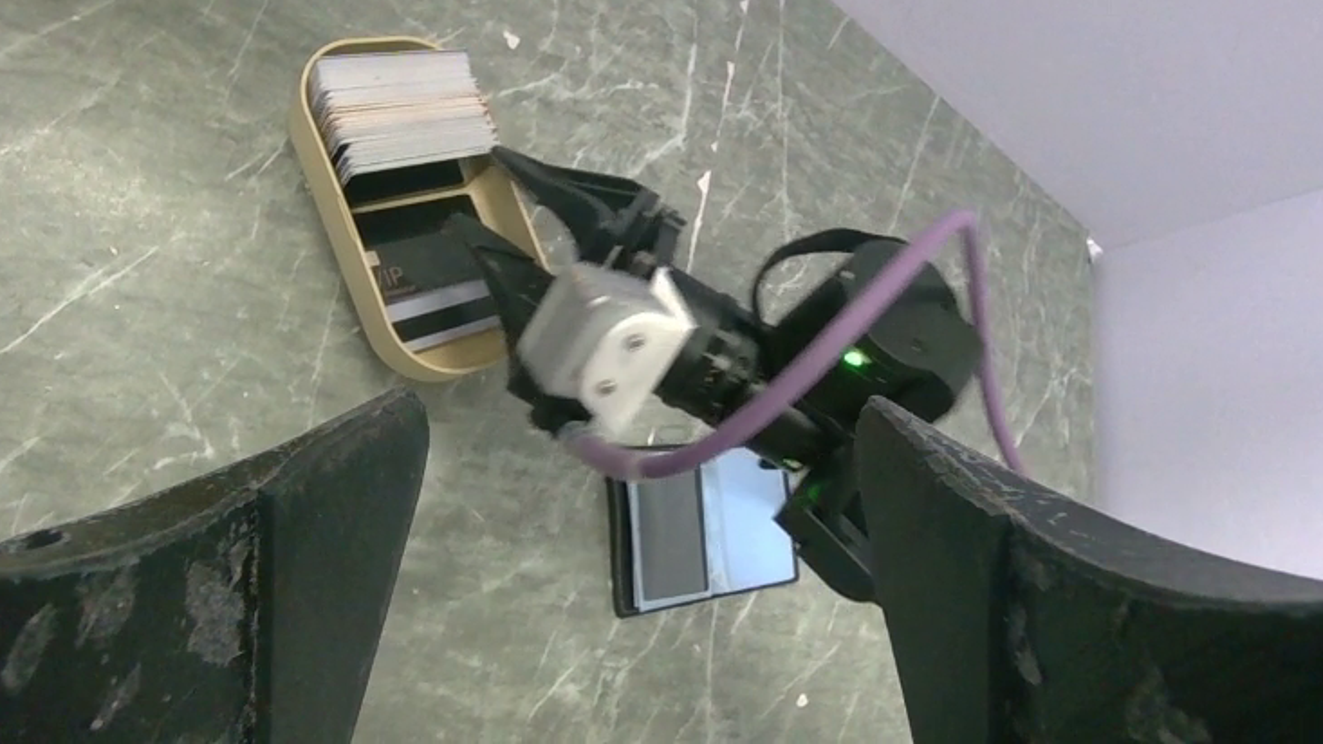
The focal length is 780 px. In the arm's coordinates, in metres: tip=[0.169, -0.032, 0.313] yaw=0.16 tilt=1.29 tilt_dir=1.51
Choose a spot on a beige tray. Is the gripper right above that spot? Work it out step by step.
Beige tray: pixel (473, 351)
Spot straight below the gripper: (271, 506)
Gap right in the picture ≈ 0.092 m
Gap up in the picture ≈ 0.095 m
Picture right, in the arm's axes = (cos(yaw), sin(yaw)) = (cos(0.16), sin(0.16)) = (0.987, 0.159)
Picture up, in the arm's axes = (-sin(yaw), cos(yaw)) = (-0.159, 0.987)
Move = gap right · picture right + gap up · picture up = 0.092 · (0.987, 0.159) + 0.095 · (-0.159, 0.987) = (0.076, 0.108) m
Target = tip + move = (0.169, -0.032) + (0.076, 0.108) = (0.245, 0.076) m
Length of the move = √(0.076² + 0.108²) = 0.132 m
Lined up (within 0.02 m)? 0.132 ≥ 0.02, so no
